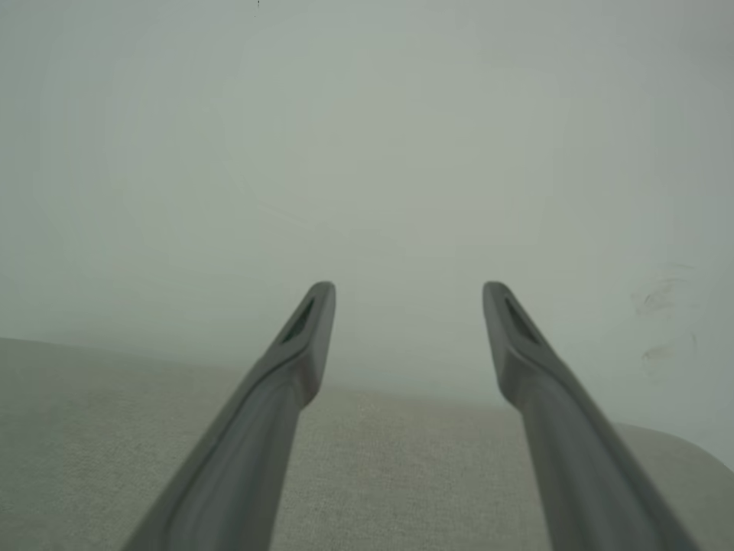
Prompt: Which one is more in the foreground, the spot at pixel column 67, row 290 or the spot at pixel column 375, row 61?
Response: the spot at pixel column 375, row 61

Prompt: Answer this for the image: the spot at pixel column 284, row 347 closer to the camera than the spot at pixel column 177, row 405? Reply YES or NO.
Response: YES

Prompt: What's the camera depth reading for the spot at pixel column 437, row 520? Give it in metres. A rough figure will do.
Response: 0.29 meters

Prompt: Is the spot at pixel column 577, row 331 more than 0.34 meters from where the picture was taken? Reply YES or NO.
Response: YES

